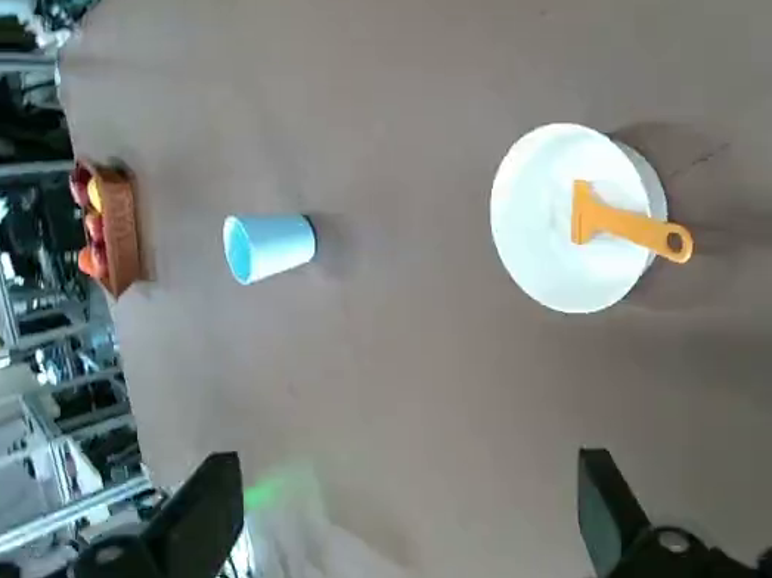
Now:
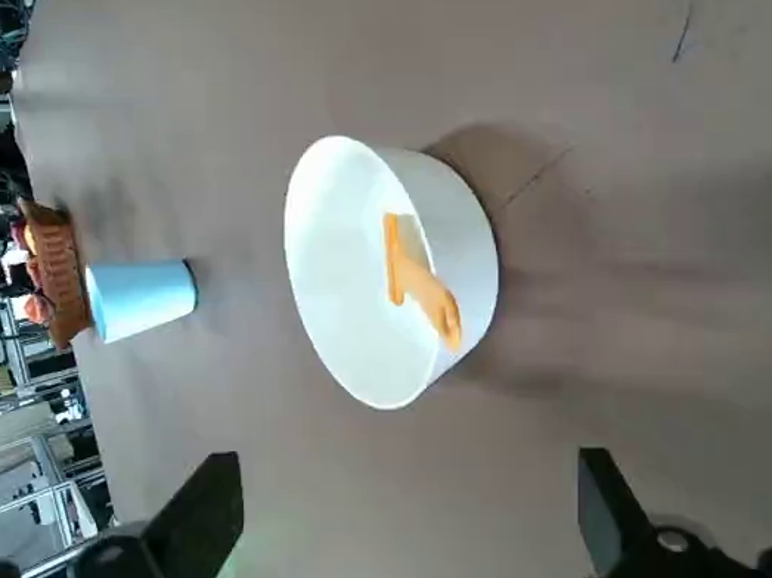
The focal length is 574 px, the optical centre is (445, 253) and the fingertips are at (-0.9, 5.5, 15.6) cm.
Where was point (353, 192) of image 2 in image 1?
[545, 163]
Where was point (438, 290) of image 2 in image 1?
[662, 226]
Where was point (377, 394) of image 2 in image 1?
[567, 303]
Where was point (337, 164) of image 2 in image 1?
[544, 142]
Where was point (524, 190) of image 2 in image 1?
[693, 168]
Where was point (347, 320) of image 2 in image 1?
[531, 255]
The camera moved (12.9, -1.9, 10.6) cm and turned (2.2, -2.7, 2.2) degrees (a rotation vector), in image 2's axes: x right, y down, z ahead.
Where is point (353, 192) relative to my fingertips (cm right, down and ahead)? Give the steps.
Match in image 1: (545, 163)
Lens distortion: small
Without the rotation = (545, 163) rotated by (-2.2, 2.7, -2.2) degrees = (569, 180)
Disparity in x = 569 − 353 = 216 px
Pixels from centre = 569 − 445 = 124 px
Depth = (focal length × move right − pixels from centre × move ahead) ÷ disparity = (574 × 12.9 − 124 × 10.6) ÷ 216 = (7404.6 − 1314.4) ÷ 216 = 6090.2 ÷ 216 = 28.2 cm
Right of the camera = (x − centre x) × depth ÷ focal length = (353 − 445) × 28.2 ÷ 574 = -4.5 cm
Down from the camera = (y − centre y) × depth ÷ focal length = (192 − 253) × 28.2 ÷ 574 = -3.0 cm
Offset = (right, down, depth) − fingertips = (-4.5, -3.0, 28.2) − (-0.9, 5.5, 15.6) = (-3.6, -8.5, 12.6) cm
If I closed now, would that point be between the fingertips? no
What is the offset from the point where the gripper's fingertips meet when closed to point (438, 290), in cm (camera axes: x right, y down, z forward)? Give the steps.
Match in image 1: (662, 226)
Lens distortion: small
Without the rotation = (662, 226) rotated by (-2.2, 2.7, -2.2) degrees = (692, 239)
Disparity in x = 692 − 438 = 254 px
Pixels from centre = 692 − 445 = 247 px
Depth = (focal length × move right − pixels from centre × move ahead) ÷ disparity = (574 × 12.9 − 247 × 10.6) ÷ 254 = (7404.6 − 2618.2) ÷ 254 = 4786.4 ÷ 254 = 18.8 cm
Right of the camera = (x − centre x) × depth ÷ focal length = (438 − 445) × 18.8 ÷ 574 = -0.2 cm
Down from the camera = (y − centre y) × depth ÷ focal length = (290 − 253) × 18.8 ÷ 574 = 1.2 cm
Offset = (right, down, depth) − fingertips = (-0.2, 1.2, 18.8) − (-0.9, 5.5, 15.6) = (0.7, -4.3, 3.2) cm
If I closed now, would that point be between the fingertips? no
